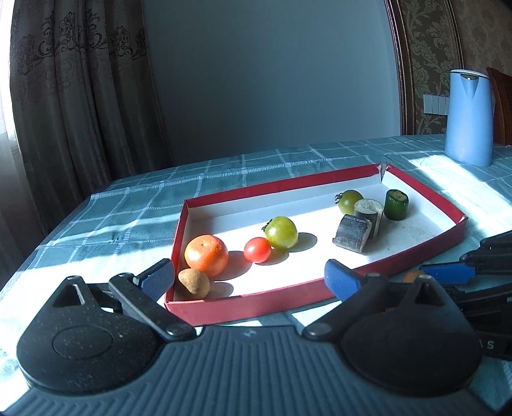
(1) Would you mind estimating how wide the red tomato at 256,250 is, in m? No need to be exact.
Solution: Roughly 0.03 m
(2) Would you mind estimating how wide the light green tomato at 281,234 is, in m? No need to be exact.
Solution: Roughly 0.03 m
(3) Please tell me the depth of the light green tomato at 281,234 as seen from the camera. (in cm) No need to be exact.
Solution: Roughly 24 cm
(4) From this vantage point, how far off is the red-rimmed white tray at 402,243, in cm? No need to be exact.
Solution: Roughly 22 cm
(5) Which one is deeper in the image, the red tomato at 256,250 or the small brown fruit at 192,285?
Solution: The red tomato
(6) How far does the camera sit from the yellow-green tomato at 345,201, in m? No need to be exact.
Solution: Roughly 0.27 m
